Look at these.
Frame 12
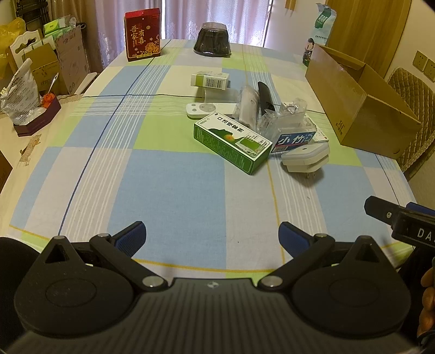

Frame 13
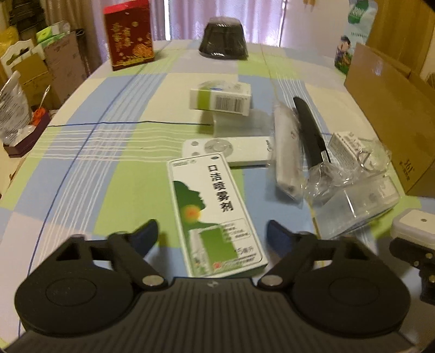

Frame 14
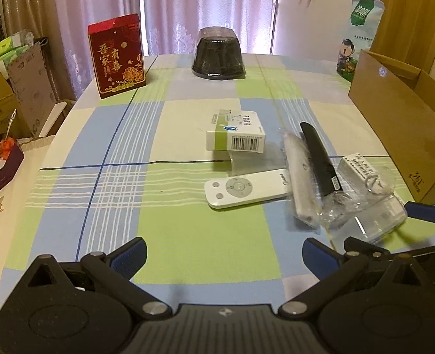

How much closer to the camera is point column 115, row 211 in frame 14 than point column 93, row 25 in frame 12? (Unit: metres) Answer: 0.834
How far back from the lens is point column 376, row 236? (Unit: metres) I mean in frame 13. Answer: 0.163
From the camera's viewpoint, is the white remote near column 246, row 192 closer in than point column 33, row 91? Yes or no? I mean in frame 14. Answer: Yes
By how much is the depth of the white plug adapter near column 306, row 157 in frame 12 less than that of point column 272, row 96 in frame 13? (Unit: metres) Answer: 0.068
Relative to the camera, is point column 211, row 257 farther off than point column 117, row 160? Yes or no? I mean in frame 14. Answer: No
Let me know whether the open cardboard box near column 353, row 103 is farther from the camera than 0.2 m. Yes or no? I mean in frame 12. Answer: Yes
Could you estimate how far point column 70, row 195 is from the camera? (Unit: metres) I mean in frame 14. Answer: 0.279
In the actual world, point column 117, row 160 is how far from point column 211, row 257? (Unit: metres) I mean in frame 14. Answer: 0.198
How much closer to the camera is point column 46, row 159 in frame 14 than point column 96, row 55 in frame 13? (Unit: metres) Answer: 0.895
